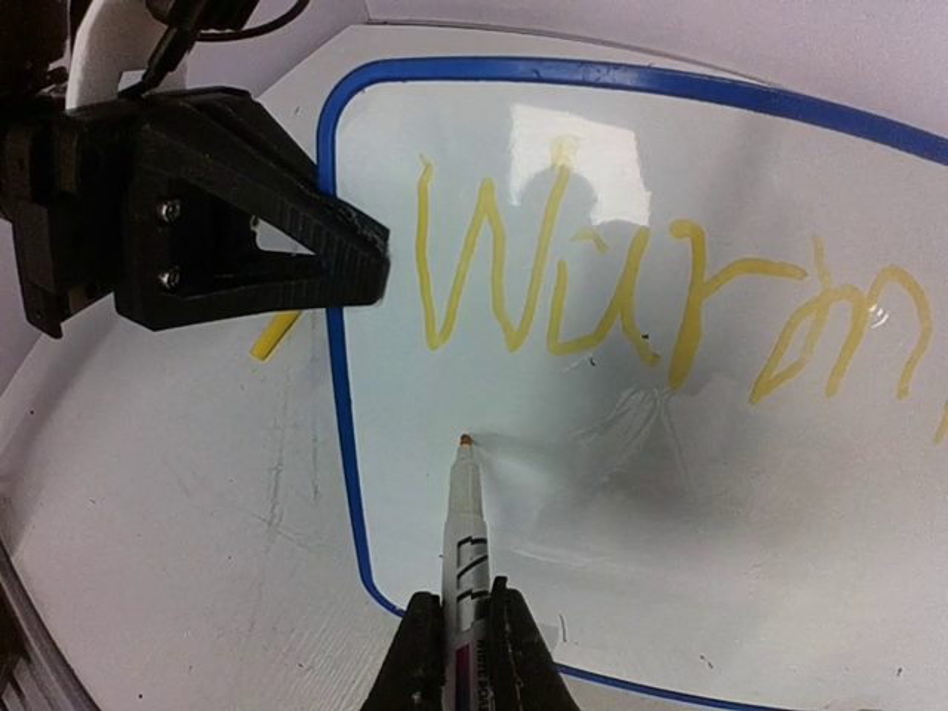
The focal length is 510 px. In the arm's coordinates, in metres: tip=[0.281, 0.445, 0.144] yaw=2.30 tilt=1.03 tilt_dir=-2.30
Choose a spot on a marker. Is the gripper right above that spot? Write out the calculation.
Marker: pixel (465, 571)
Where the gripper would land: (529, 624)
Error right in the image ~ -0.001 m
Error up in the image ~ 0.008 m
Image right, in the arm's axes = (cos(yaw), sin(yaw)) = (cos(2.30), sin(2.30)) = (-0.666, 0.746)
Image up, in the arm's axes = (-sin(yaw), cos(yaw)) = (-0.746, -0.666)
Move = error right * image right + error up * image up = -0.001 * (-0.666, 0.746) + 0.008 * (-0.746, -0.666) = (-0.005, -0.006) m
Target = tip + move = (0.281, 0.445) + (-0.005, -0.006) = (0.276, 0.439) m
Distance to move = sqrt((-0.005)**2 + (-0.006)**2) = 0.008 m
Lined up (within 0.02 m)? 0.008 < 0.02, so yes
